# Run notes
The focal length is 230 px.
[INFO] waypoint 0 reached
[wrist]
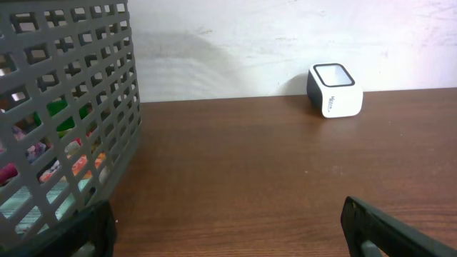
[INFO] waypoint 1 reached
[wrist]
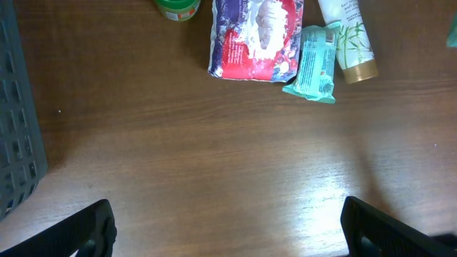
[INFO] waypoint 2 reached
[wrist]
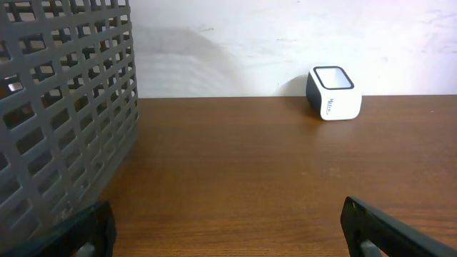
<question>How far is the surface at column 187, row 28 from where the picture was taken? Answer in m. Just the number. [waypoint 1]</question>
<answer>0.360</answer>
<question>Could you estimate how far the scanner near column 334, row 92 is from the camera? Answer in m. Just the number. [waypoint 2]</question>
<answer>0.488</answer>
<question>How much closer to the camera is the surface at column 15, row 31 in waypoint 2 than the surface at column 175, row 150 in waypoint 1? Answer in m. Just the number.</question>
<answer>0.229</answer>
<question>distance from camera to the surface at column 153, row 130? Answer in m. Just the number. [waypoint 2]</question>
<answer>0.487</answer>
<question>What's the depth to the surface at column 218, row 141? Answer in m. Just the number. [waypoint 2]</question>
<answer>0.444</answer>
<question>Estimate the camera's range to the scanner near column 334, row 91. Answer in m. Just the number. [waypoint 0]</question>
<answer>0.482</answer>
